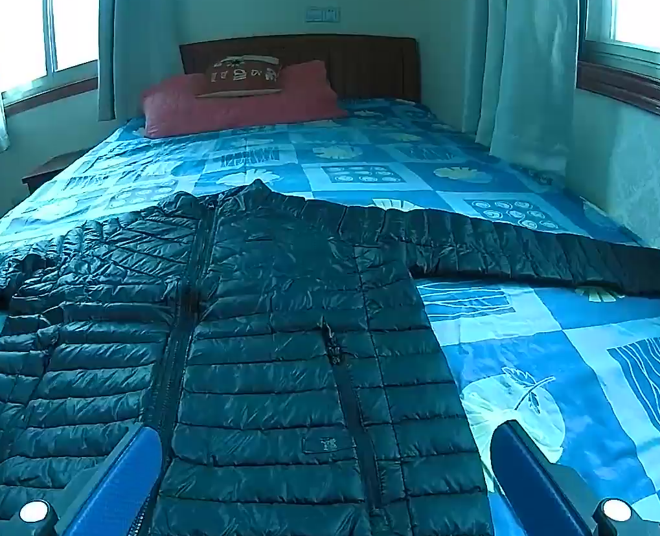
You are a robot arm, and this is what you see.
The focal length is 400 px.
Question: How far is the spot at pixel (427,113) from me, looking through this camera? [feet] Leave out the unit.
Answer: 5.5

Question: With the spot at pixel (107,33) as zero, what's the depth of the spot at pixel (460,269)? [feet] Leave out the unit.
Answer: -3.2

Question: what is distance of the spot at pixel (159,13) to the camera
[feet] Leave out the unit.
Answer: 4.9

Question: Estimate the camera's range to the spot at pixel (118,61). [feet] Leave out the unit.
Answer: 5.0

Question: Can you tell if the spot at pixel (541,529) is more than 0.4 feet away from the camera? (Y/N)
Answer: N

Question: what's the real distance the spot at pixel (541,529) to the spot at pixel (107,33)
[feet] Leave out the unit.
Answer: 7.0

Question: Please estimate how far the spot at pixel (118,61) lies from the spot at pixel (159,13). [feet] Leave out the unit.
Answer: 1.0

